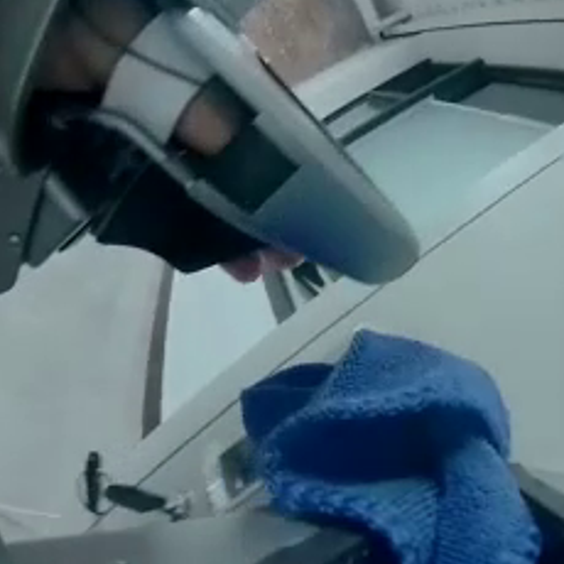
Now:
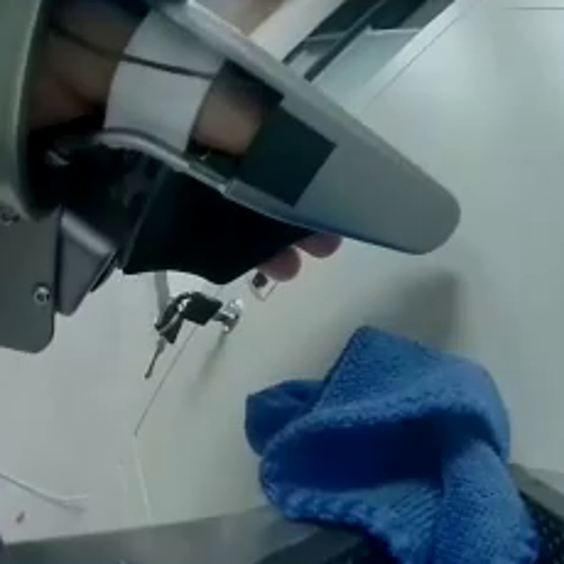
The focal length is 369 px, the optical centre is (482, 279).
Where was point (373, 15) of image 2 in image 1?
[439, 86]
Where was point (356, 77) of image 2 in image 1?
[409, 141]
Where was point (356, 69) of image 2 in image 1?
[410, 134]
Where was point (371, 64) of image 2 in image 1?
[425, 133]
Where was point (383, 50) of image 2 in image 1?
[440, 121]
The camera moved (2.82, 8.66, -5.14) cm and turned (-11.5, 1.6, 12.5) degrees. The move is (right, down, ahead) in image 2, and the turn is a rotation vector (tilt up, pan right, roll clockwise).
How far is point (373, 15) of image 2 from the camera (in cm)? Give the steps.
Same point in image 1: (439, 86)
Lens distortion: too large to triangulate
Depth ≈ 248.9 cm
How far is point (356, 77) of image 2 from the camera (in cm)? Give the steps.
Same point in image 1: (409, 141)
Lens distortion: too large to triangulate
Depth ≈ 221.7 cm
